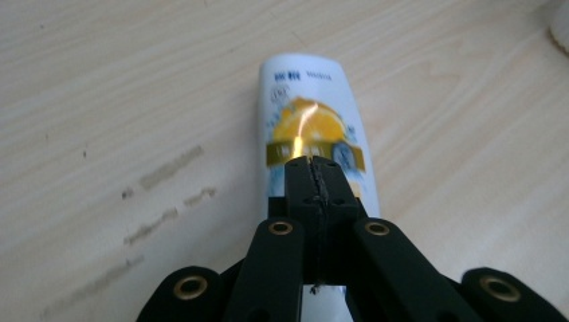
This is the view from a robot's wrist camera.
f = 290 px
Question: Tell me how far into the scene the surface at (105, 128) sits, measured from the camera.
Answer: Its depth is about 17.6 cm.

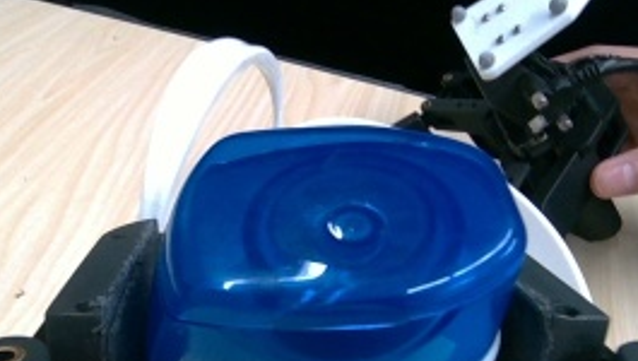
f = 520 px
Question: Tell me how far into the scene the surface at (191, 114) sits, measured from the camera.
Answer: Its depth is about 10.3 cm.

